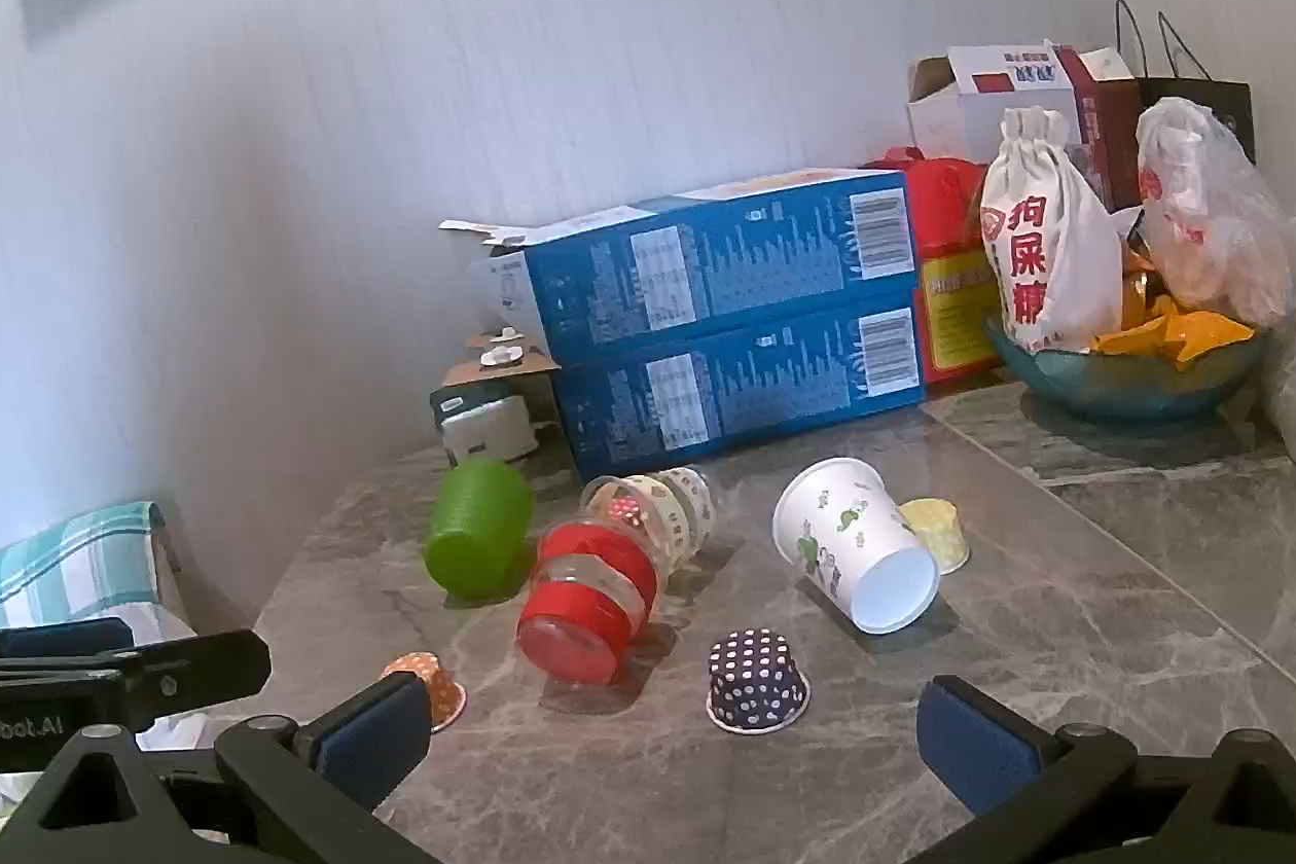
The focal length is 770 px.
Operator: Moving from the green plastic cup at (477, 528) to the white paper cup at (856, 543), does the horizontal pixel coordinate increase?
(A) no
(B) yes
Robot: B
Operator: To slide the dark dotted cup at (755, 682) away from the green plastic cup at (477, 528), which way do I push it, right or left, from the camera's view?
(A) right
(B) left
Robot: A
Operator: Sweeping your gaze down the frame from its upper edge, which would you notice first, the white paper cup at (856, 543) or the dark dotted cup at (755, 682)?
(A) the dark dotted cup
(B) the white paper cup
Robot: B
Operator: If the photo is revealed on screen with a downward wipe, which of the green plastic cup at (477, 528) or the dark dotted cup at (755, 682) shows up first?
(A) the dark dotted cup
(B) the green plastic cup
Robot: B
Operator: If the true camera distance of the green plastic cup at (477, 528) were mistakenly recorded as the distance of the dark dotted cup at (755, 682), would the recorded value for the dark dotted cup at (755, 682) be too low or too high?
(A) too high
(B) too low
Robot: A
